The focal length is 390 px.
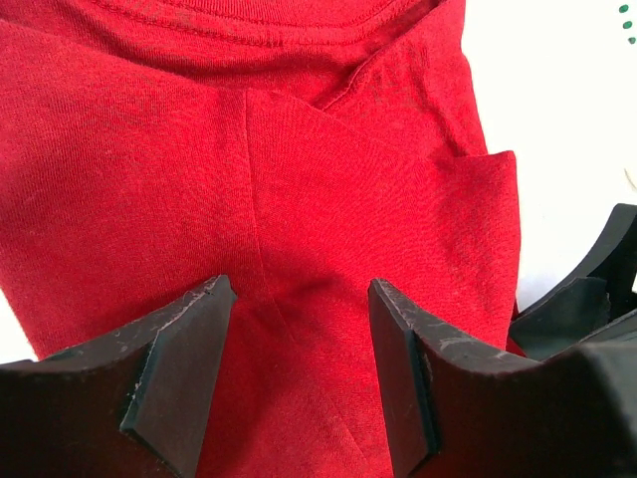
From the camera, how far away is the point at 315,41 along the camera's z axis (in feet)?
0.533

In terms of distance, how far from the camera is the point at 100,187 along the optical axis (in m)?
0.123

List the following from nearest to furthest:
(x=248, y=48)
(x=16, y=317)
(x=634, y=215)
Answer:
1. (x=16, y=317)
2. (x=248, y=48)
3. (x=634, y=215)

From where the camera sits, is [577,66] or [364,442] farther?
[577,66]

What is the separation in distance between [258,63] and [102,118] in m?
0.063

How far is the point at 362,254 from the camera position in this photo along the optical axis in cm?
17.0

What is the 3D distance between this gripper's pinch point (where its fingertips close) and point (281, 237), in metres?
0.020

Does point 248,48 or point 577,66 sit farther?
point 577,66

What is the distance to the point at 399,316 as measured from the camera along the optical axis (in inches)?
4.03

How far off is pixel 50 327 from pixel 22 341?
0.045 ft

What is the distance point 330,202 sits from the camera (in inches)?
6.45

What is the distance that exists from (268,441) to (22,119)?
135 mm

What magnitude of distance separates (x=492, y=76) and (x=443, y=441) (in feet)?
0.773

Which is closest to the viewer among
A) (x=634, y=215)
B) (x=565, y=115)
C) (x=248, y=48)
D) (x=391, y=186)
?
(x=248, y=48)

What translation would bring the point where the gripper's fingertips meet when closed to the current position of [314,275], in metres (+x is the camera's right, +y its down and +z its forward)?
(0.007, -0.003, 0.011)

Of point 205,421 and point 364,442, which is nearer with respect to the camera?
point 205,421

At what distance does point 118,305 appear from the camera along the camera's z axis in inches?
4.99

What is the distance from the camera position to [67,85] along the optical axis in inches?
4.59

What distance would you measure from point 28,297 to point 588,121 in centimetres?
36.4

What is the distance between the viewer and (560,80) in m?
0.276

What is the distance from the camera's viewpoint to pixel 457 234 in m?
0.188

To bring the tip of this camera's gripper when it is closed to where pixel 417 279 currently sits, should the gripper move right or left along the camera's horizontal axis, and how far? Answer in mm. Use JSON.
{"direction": "right", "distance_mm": 55}

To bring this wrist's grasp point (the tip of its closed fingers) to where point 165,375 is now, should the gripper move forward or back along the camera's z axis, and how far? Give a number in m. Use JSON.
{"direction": "back", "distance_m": 0.060}

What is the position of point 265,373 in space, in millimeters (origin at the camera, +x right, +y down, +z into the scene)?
(-18, 51, 150)

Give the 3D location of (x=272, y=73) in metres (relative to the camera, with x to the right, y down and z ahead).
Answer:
(-0.016, -0.070, 0.160)

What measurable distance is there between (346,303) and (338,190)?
0.156ft

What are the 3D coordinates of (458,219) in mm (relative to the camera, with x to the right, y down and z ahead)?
(72, -11, 190)
